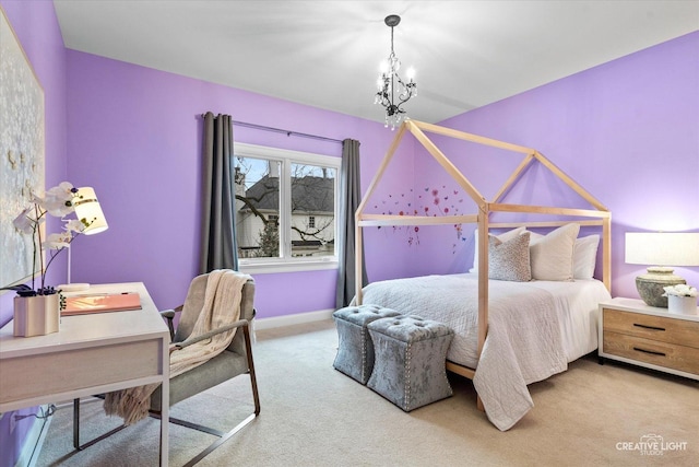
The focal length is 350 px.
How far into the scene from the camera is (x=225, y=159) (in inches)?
140

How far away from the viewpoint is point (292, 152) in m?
4.10

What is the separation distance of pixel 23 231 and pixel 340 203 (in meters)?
3.44

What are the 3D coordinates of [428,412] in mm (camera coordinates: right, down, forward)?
(478, 1081, 2119)

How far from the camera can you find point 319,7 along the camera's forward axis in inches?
94.4

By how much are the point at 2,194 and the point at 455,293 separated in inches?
95.2

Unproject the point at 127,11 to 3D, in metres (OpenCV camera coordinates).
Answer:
(-1.55, -1.54, 2.45)

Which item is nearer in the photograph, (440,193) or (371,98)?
(371,98)

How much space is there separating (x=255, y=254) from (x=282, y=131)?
56.5 inches

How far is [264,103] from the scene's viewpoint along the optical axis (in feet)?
12.9

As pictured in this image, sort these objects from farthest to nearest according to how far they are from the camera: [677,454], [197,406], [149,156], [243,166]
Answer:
[243,166]
[149,156]
[197,406]
[677,454]

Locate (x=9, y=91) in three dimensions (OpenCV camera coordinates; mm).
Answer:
(-1295, -540, 1336)

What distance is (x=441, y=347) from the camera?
2.24 metres

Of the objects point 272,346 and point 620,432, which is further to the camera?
point 272,346

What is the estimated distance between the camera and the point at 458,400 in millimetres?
2262

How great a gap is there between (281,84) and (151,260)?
2160 mm

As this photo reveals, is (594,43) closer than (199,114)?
Yes

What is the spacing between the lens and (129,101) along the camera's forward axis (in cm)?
317

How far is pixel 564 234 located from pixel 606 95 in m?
1.34

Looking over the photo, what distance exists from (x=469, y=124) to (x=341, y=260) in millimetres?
2365

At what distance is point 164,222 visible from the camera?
11.0 ft

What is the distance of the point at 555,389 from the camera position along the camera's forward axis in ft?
7.93

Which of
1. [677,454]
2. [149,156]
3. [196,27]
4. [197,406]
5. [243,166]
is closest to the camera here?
[677,454]
